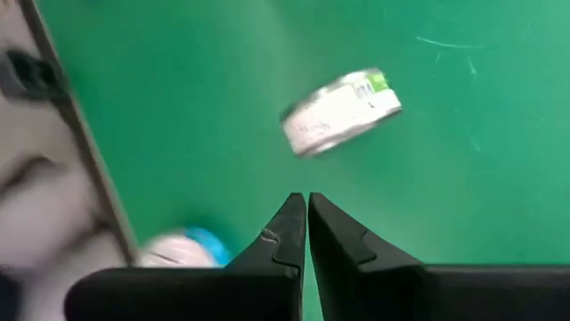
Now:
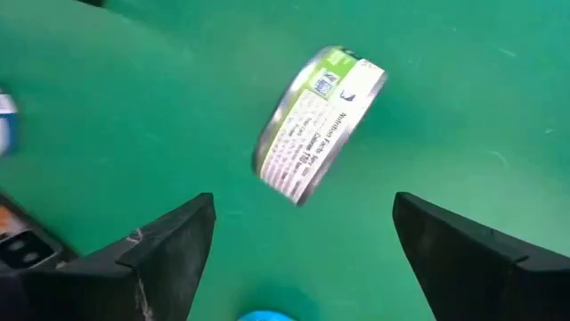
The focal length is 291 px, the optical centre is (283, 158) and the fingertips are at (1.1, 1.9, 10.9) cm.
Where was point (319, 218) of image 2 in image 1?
[303, 176]
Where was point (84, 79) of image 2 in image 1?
out of view
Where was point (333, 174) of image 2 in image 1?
[337, 151]
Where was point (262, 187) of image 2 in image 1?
[277, 135]
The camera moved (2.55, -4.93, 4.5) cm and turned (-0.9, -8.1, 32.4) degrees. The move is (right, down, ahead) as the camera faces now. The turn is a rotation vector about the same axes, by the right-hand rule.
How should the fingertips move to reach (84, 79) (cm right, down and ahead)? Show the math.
Match in image 1: out of view, so can't triangulate
Depth ≈ 25.6 cm
Right of the camera ≈ -17.8 cm
Down from the camera ≈ -7.0 cm
From the fingertips = (right, down, depth) - fingertips = (-17.8, -7.0, 25.6) - (1.1, 1.9, 10.9) = (-18.9, -8.9, 14.7) cm
Between the fingers? no
